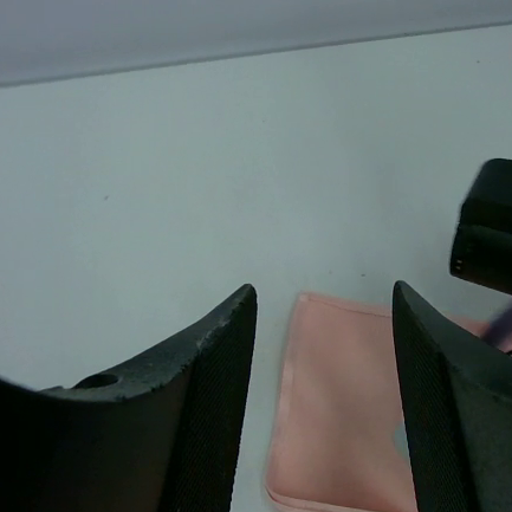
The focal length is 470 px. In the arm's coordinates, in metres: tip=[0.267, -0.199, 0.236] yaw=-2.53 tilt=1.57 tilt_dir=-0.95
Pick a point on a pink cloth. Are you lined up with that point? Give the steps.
Pink cloth: at (336, 461)
Where the gripper would land, going straight down: (309, 464)
Gap right in the picture ~ 0.018 m
Gap up in the picture ~ 0.002 m
Picture right, in the arm's axes = (cos(yaw), sin(yaw)) = (cos(-2.53), sin(-2.53)) = (-0.819, -0.574)
Picture up, in the arm's axes = (-sin(yaw), cos(yaw)) = (0.574, -0.819)
Move = gap right * picture right + gap up * picture up = 0.018 * (-0.819, -0.574) + 0.002 * (0.574, -0.819) = (-0.014, -0.012) m
Goal = tip + move = (0.267, -0.199) + (-0.014, -0.012) = (0.253, -0.211) m
Length of the move = sqrt((-0.014)**2 + (-0.012)**2) = 0.018 m
Lined up (within 0.02 m)? 0.018 < 0.02, so yes
